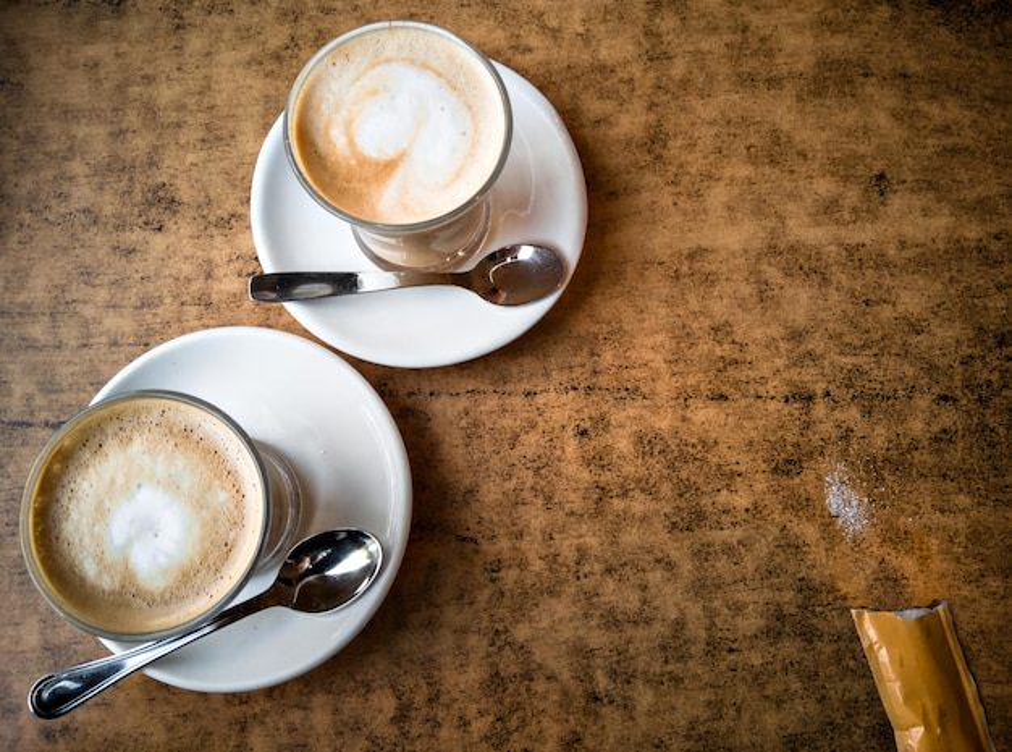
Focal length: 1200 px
How wide does the glass coffee cup seen at <154, 516> measure?
Answer: 7.9 centimetres
Confirm or deny: the white saucer seen at <325, 469> is wider than 20 centimetres.
Answer: Nope
How wide does the hand have to open to take the second glass of cappuccino seen at <403, 141>?
Answer: 7.8 centimetres
